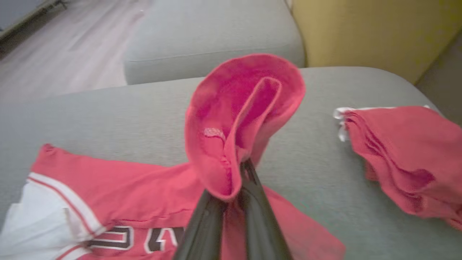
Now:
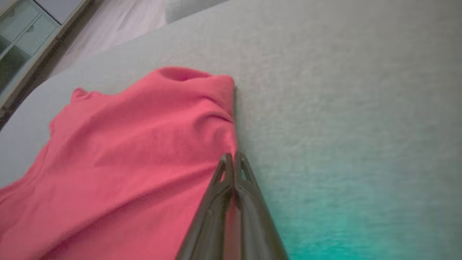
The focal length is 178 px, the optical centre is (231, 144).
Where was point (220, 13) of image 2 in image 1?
[161, 105]
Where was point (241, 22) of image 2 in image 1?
[171, 120]
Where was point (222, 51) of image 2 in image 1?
[156, 139]
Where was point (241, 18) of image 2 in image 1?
[172, 116]
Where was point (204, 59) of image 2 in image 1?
[143, 143]
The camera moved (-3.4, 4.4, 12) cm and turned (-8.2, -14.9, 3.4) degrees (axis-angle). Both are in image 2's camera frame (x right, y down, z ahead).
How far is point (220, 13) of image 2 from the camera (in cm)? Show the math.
Match in image 1: (161, 105)
Lens distortion: small
With the camera's turn undone = (161, 105) rotated by (8.2, 14.9, -3.4) degrees = (206, 84)
Shift in y = 84 - 13 = 71 px
Pixels from centre = 84 - 144 = -60 px
Depth = (focal length * move down - pixels from centre * move ahead) / shift = (178 * 4.4 - (-60) * 12) / 71 = (783.2 - (-720)) / 71 = 1503.2 / 71 = 21.2 cm
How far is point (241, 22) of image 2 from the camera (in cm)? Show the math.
Match in image 1: (171, 120)
Lens distortion: small
With the camera's turn undone = (171, 120) rotated by (8.2, 14.9, -3.4) degrees = (216, 97)
Shift in y = 97 - 22 = 75 px
Pixels from centre = 97 - 144 = -47 px
Depth = (focal length * move down - pixels from centre * move ahead) / shift = (178 * 4.4 - (-47) * 12) / 75 = (783.2 - (-564)) / 75 = 1347.2 / 75 = 18.0 cm
